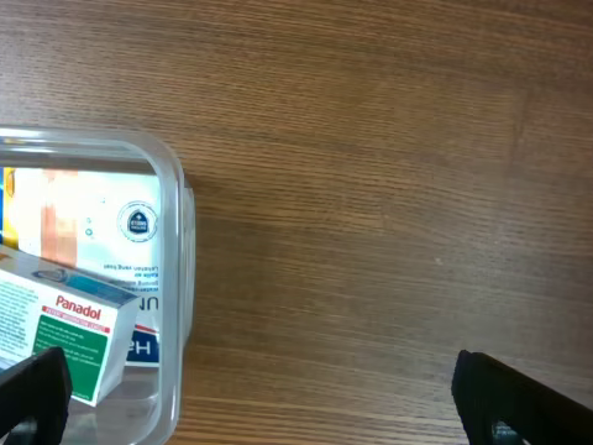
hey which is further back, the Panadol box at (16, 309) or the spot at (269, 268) The farther one is the spot at (269, 268).
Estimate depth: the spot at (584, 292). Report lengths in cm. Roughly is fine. Roughly 27 centimetres.
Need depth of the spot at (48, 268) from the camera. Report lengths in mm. Around 194 millimetres.
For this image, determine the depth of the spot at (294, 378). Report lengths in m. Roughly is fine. I'd estimate 0.26 metres.
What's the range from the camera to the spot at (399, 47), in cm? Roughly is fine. That's 25 centimetres.
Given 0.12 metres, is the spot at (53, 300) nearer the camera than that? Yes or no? no
